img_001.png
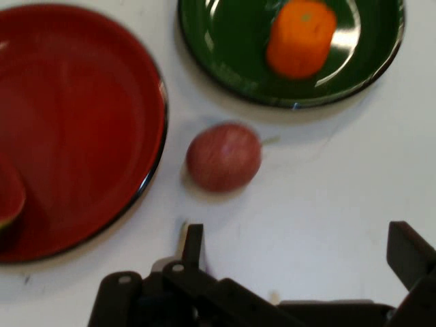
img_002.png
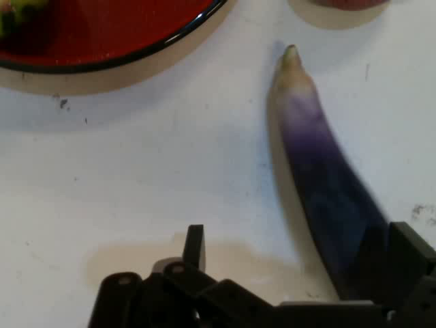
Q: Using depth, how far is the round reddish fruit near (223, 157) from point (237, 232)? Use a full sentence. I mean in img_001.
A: The distance from the round reddish fruit near (223, 157) to point (237, 232) is 7.4 centimetres.
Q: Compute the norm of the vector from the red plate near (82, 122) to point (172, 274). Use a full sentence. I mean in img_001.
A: The distance of the red plate near (82, 122) from point (172, 274) is about 30.5 centimetres.
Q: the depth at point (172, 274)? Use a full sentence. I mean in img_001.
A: The z-distance from the camera to point (172, 274) is 12.5 centimetres.
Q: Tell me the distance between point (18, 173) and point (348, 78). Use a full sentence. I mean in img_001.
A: The distance from point (18, 173) to point (348, 78) is 32.2 centimetres.
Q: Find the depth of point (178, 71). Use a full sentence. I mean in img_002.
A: Seen from the camera, point (178, 71) lies at a depth of 25.8 centimetres.
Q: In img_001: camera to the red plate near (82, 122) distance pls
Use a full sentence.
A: The red plate near (82, 122) sits 39.8 centimetres from the camera.
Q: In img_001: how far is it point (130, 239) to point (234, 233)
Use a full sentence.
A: A string stretched from point (130, 239) to point (234, 233) would measure 9.2 centimetres.
